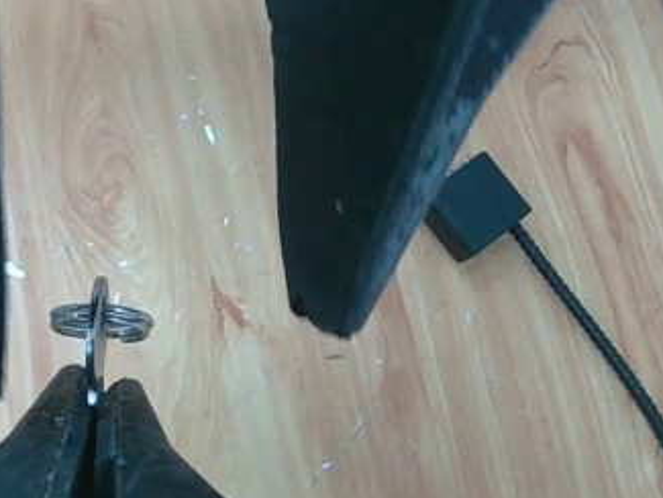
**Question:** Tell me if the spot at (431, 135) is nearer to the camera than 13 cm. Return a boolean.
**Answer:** true

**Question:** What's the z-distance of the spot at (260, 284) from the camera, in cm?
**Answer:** ~35.7 cm

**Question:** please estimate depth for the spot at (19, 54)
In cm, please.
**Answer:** ~36.2 cm

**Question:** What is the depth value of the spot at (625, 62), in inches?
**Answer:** ~16.1 in

